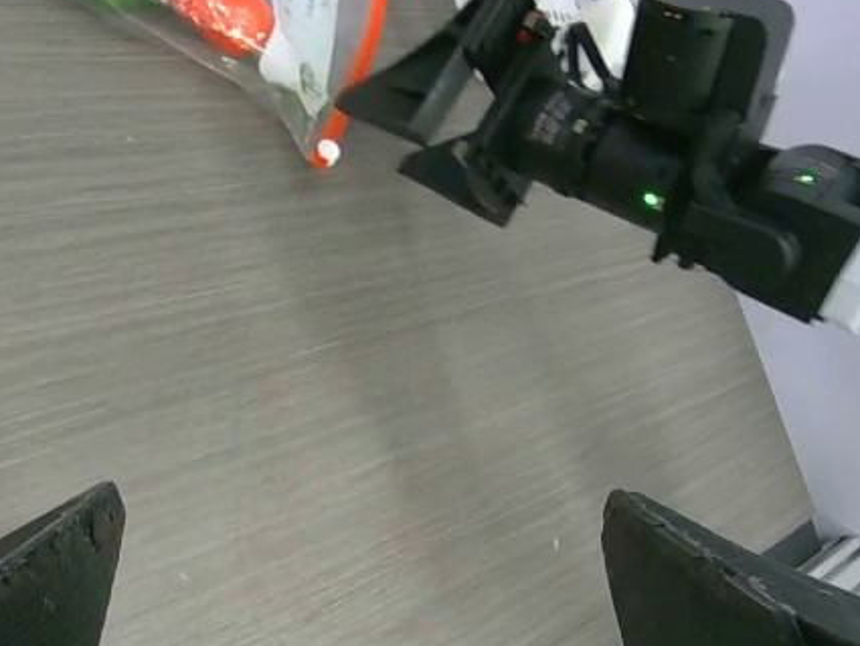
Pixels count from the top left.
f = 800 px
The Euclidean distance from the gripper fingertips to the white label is 43.6 cm.
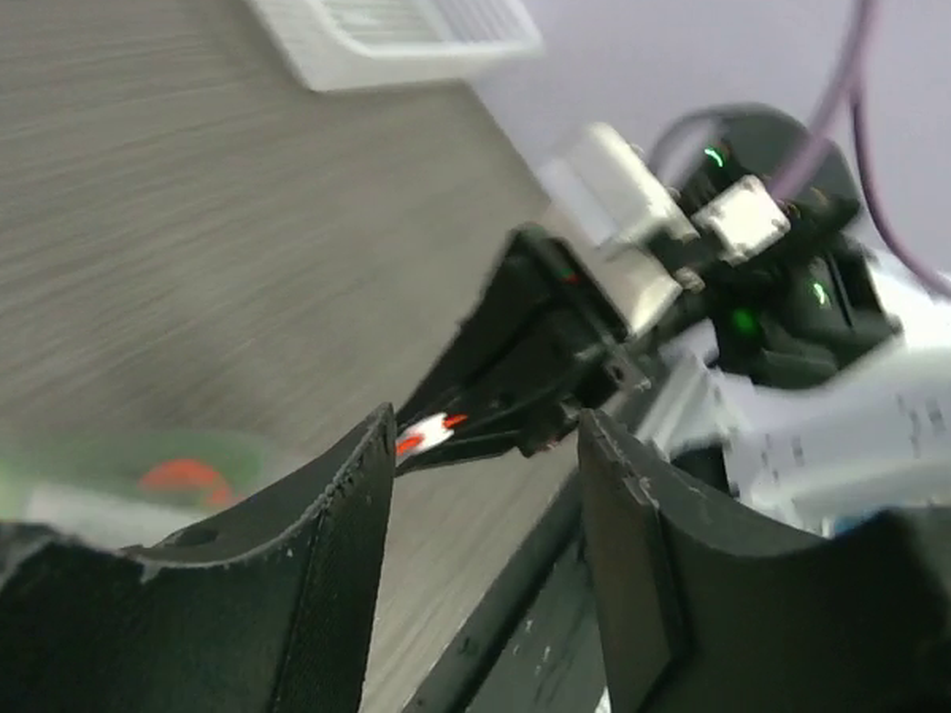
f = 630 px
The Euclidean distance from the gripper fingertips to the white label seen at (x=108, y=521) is 33.8 cm.
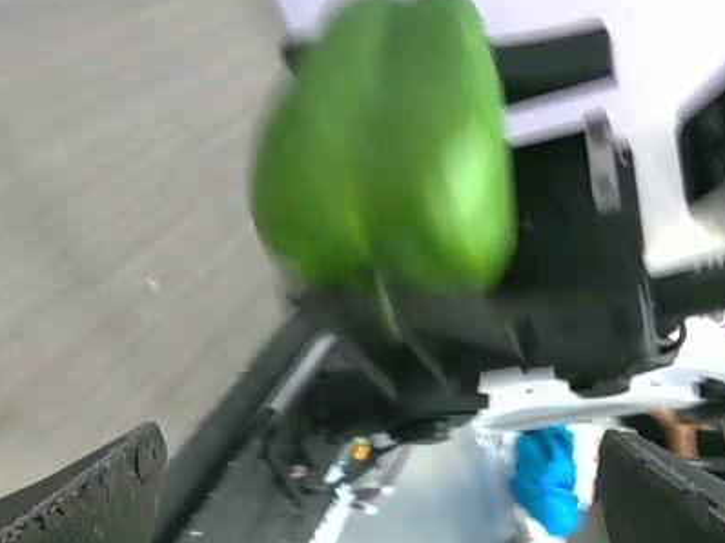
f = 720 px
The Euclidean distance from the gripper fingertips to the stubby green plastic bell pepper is 7.7 cm.
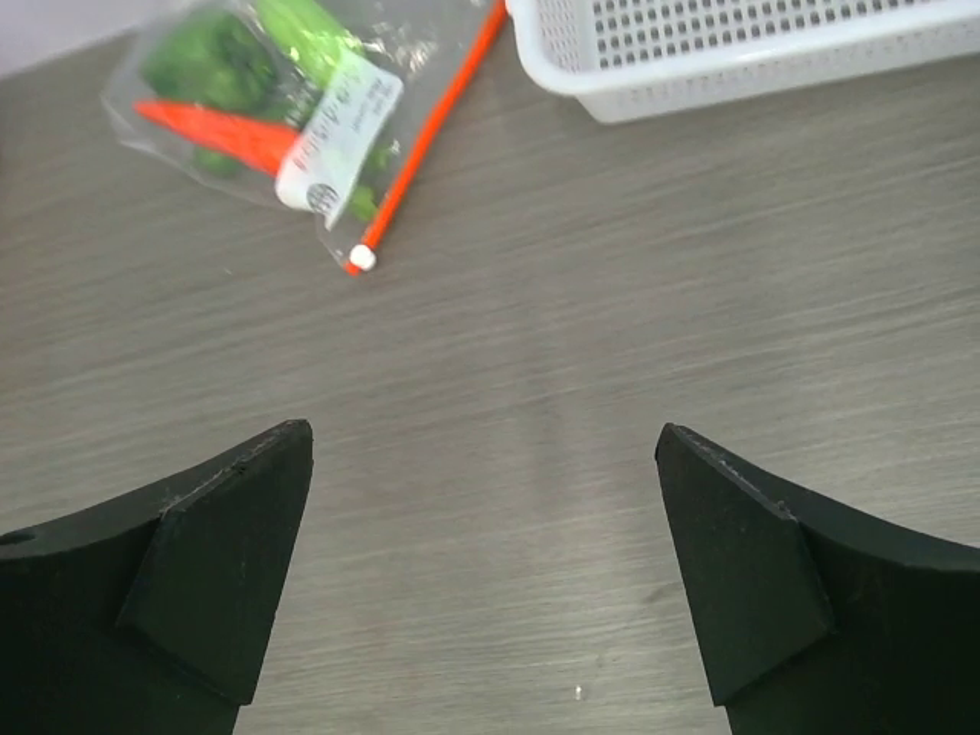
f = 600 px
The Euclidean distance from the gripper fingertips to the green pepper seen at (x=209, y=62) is 43.6 cm.
